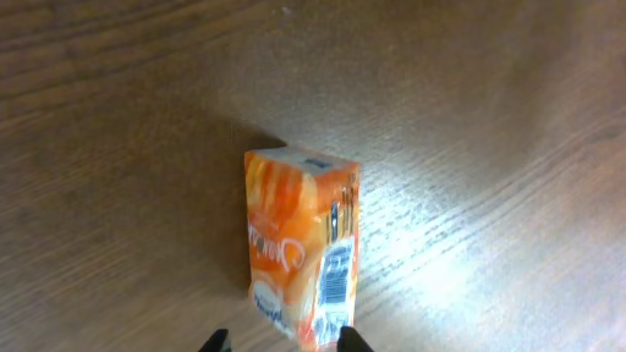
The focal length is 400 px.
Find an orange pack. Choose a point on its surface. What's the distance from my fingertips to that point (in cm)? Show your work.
Where the fingertips would meet: at (284, 348), depth ~ 9.5 cm
Orange pack: at (302, 182), depth ~ 13.6 cm
Ahead = object depth - fingertip depth = 13.6 - 9.5 = 4.1 cm
Right of the fingertips ~ 0.6 cm
Down from the fingertips ~ -4.2 cm
Straight-line distance = sqrt(ahead**2 + right**2 + down**2) = sqrt(4.1**2 + 0.6**2 + (-4.2)**2) = 5.9 cm
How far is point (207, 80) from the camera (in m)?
0.159
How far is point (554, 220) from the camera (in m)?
0.302
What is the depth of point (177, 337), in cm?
18.4
